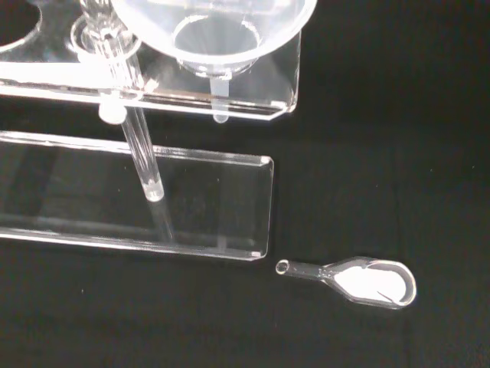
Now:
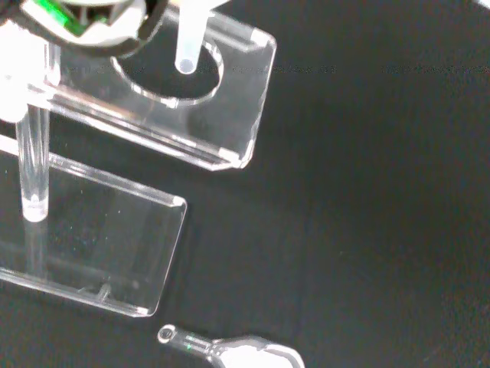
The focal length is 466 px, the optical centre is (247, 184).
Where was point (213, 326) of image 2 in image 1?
[320, 255]
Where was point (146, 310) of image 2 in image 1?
[259, 253]
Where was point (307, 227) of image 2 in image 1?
[388, 154]
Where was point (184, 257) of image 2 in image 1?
[280, 204]
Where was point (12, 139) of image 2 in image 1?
[124, 142]
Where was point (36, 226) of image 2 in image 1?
[158, 204]
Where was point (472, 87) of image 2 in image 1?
out of view
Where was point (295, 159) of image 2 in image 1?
[365, 95]
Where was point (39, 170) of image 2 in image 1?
[148, 159]
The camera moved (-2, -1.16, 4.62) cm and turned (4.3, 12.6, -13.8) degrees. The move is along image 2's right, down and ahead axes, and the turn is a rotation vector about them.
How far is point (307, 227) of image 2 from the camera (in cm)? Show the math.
Match in image 1: (388, 154)
Lens distortion: small
Corrected for the turn = (388, 154) rotated by (-4.3, -12.6, 13.8) degrees = (281, 210)
Disparity in x = 281 - 307 = -26 px
Pixels from centre = 281 - 247 = 34 px
Depth = (focal length × move right - pixels from centre × move ahead) / disparity = (466 × (-2) - 34 × 4.62) / (-26) = (-932 - 157.08) / (-26) = -1089.08 / (-26) = 41.9 cm
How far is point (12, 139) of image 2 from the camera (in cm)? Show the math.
Match in image 1: (124, 142)
Lens distortion: small
Corrected for the turn = (124, 142) rotated by (-4.3, -12.6, 13.8) degrees = (19, 132)
Disparity in x = 19 - 12 = 7 px, too small to triangulate
Depth by eye ≈ 35.5 cm
